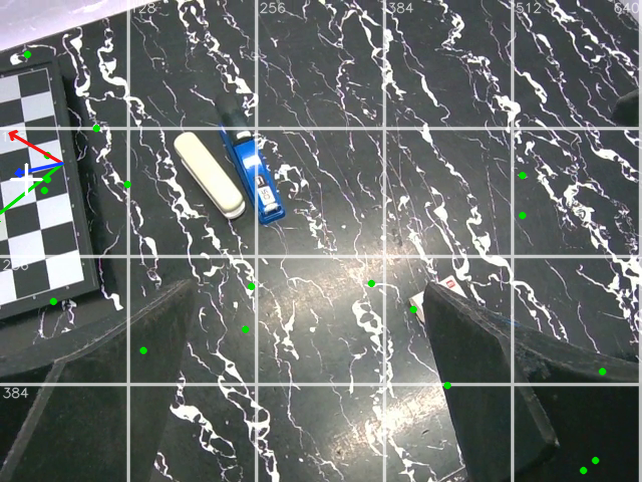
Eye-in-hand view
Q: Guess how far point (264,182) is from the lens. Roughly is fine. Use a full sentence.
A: Point (264,182) has a depth from the camera of 0.44m.
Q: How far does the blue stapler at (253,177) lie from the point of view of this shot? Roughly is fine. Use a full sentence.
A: The blue stapler at (253,177) appears at a camera distance of 0.44m.
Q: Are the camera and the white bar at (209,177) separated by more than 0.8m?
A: No
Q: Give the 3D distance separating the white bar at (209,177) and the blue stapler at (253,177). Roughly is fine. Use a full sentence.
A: Taking depth into account, the white bar at (209,177) and the blue stapler at (253,177) are 0.05m apart.
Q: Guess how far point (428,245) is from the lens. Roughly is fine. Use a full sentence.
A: The camera sees point (428,245) at a depth of 0.47m.
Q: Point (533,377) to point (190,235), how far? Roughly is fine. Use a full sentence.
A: A straight line from point (533,377) to point (190,235) would be 0.43m long.
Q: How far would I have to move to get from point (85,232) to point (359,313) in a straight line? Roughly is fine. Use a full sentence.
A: In the real scene, point (85,232) and point (359,313) are separated by 0.32m, point to point.
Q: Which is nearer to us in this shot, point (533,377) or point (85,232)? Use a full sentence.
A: In this photo, of point (533,377) and point (85,232), the one closer to the camera is point (533,377).
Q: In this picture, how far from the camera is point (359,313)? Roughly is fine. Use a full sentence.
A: The depth of point (359,313) is 0.45m.
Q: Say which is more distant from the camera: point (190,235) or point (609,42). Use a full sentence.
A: Of point (190,235) and point (609,42), the more distant from the viewpoint is point (609,42).
